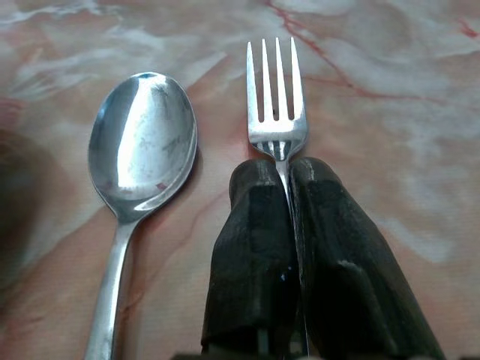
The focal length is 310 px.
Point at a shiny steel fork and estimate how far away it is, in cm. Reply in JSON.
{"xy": [279, 138], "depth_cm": 12.6}
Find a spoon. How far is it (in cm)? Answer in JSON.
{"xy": [142, 148], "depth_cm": 10.8}
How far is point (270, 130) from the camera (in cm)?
12.8
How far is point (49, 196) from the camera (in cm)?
11.2
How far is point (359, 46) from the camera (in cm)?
16.9
